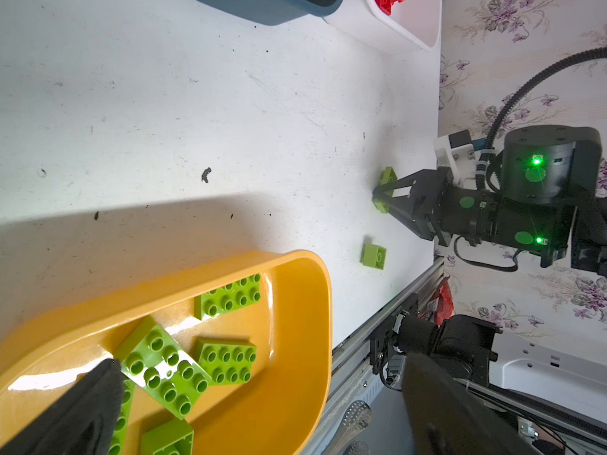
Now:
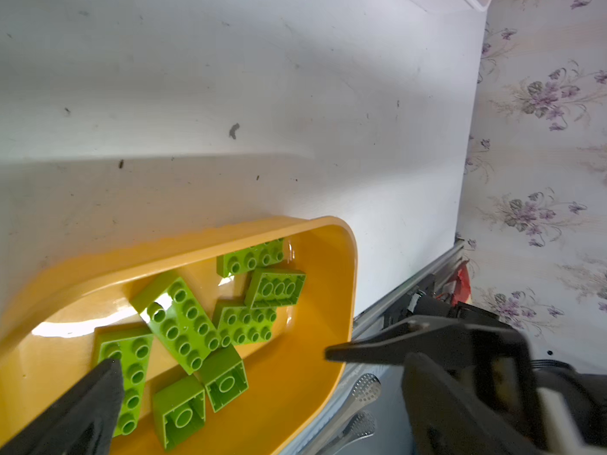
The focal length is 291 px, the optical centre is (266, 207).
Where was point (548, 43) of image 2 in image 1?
[498, 72]
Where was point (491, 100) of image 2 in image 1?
[454, 123]
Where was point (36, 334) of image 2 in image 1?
[12, 389]
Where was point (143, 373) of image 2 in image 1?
[124, 419]
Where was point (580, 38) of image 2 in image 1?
[524, 67]
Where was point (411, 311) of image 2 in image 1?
[396, 332]
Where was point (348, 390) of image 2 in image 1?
[338, 419]
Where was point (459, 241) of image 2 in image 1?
[439, 258]
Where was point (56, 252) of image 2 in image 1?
[32, 306]
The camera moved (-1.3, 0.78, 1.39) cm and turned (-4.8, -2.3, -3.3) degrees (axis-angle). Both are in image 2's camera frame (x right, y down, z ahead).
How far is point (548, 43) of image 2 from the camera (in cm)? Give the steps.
In image 1: (498, 72)
Lens distortion: small, but non-square pixels can throw off triangulation
Depth by eye ≈ 57.9 cm
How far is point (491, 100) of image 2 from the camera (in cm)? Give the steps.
In image 1: (454, 123)
Lens distortion: small, but non-square pixels can throw off triangulation
Depth by eye ≈ 65.8 cm
